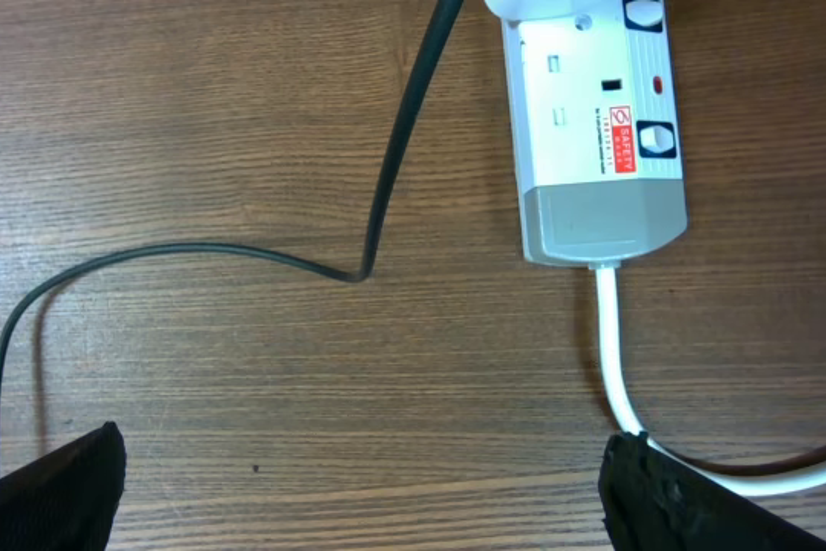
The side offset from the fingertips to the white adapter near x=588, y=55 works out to 9.1 cm right.
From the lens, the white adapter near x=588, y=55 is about 20.1 cm away.
